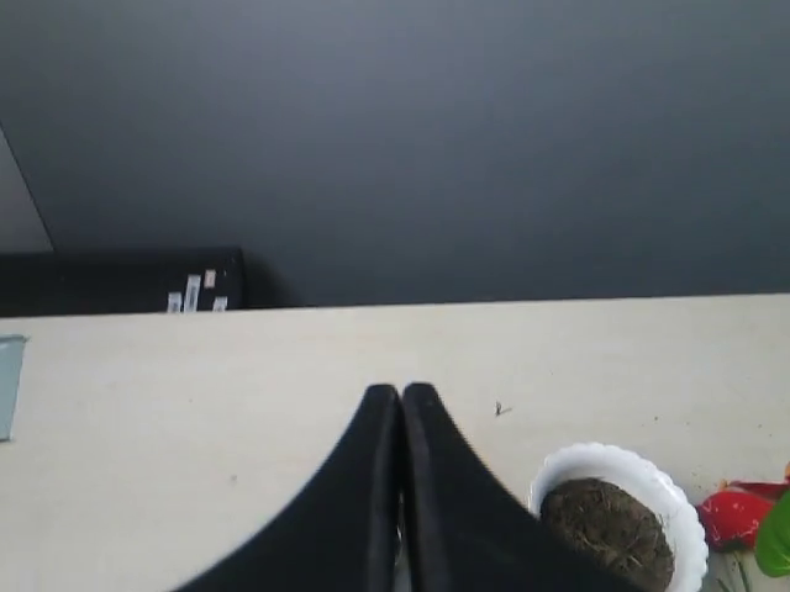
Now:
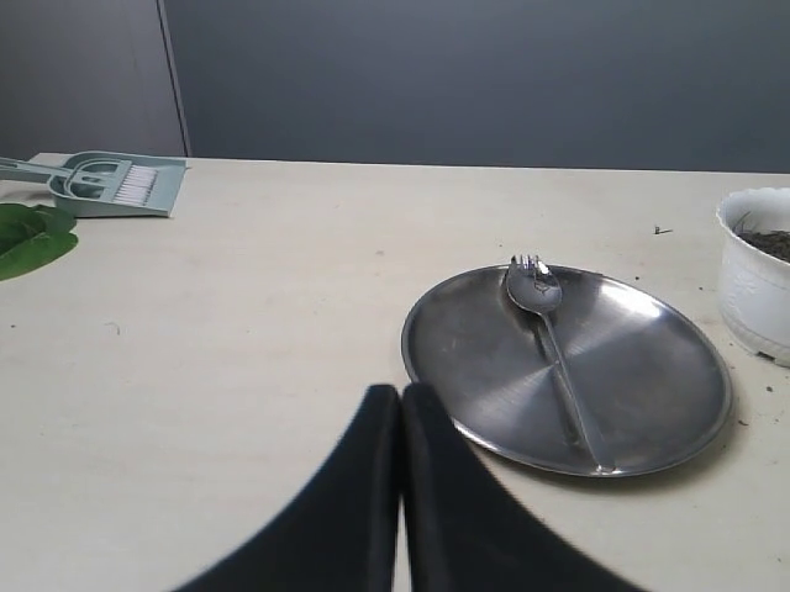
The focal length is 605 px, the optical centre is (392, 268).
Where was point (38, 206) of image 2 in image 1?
out of view
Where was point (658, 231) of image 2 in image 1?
[499, 410]
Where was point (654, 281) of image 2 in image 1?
hidden
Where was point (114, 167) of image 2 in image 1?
out of view
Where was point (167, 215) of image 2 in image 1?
[7, 436]
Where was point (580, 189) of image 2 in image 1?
[436, 343]
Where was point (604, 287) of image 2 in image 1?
hidden
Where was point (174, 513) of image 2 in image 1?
out of view
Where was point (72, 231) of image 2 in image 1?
out of view
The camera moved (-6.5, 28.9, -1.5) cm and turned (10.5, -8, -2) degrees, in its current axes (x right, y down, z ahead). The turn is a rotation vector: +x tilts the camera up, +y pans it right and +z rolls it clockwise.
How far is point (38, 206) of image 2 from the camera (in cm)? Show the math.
In image 1: out of view, so can't triangulate
Depth ≈ 55.1 cm
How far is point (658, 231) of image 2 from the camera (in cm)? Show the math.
In image 1: (499, 410)
Lens distortion: small
With the camera's turn undone = (499, 410) rotated by (-10.5, 8, 2) degrees = (592, 547)
Disparity in y = 547 − 231 = 316 px
Pixels from centre = 547 − 268 = 279 px
Depth = (focal length × move down − pixels from centre × move ahead) ÷ disparity = (605 × 28.9 − 279 × (-1.5)) ÷ 316 = (17484.5 − (-418.5)) ÷ 316 = 17903 ÷ 316 = 56.7 cm
